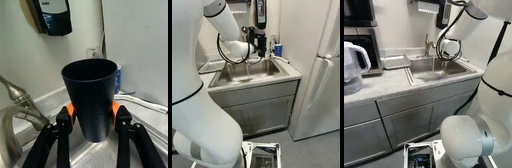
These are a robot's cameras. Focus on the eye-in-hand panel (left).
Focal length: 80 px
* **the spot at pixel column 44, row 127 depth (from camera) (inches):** 4.8
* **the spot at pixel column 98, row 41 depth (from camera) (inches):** 18.0
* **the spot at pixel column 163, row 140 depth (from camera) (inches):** 8.4
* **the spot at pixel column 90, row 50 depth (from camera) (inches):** 16.7
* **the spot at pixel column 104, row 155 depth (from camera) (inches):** 14.6
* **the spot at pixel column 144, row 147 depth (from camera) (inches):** 3.3
